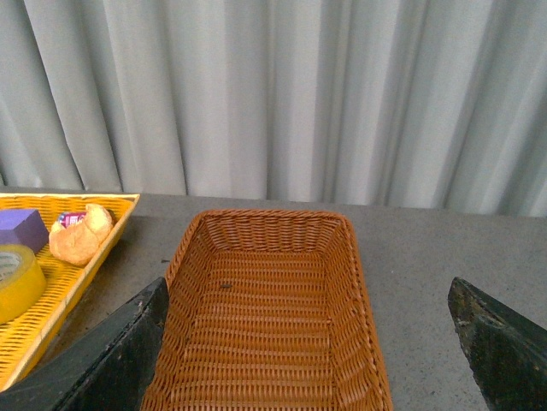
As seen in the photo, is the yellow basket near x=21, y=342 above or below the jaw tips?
The yellow basket near x=21, y=342 appears below the jaw tips in the photo.
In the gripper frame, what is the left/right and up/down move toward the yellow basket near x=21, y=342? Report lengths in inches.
Shift 12.1 in left and 10.5 in down.
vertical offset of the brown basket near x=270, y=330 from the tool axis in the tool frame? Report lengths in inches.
Shift 10.2 in down.
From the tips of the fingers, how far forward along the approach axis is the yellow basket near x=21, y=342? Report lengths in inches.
About 7.5 in, forward only.
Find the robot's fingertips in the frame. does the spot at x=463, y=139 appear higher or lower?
The spot at x=463, y=139 is higher in the frame.
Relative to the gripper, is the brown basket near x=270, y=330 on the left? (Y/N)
Y
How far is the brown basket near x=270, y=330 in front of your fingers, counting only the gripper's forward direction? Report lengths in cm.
Around 20.4 cm forward.
